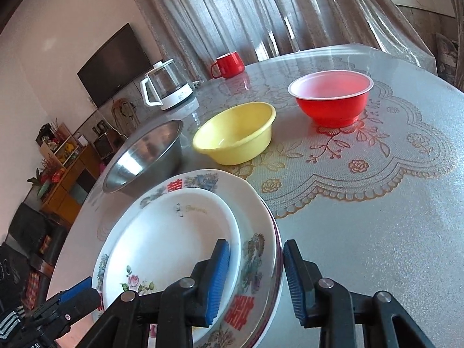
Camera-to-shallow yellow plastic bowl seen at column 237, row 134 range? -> 11.6 in.
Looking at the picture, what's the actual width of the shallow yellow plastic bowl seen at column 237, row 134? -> 3.8 in.
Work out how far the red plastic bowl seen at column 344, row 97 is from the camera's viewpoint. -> 7.4 in.
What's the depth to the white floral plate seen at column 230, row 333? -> 3.5 in.
